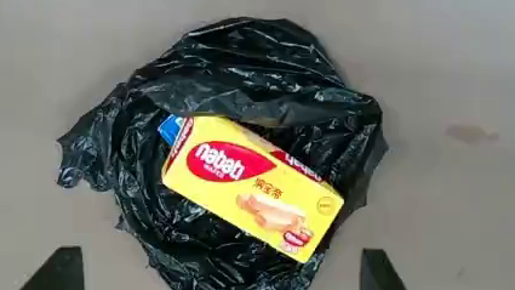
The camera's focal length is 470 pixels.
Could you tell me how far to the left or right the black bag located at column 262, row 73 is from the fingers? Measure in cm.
It's 1.7 cm to the right.
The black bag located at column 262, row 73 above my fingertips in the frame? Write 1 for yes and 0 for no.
1.
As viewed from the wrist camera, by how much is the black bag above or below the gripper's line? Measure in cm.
Should be 3.4 cm up.
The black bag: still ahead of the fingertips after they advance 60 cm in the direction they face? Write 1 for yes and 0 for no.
0
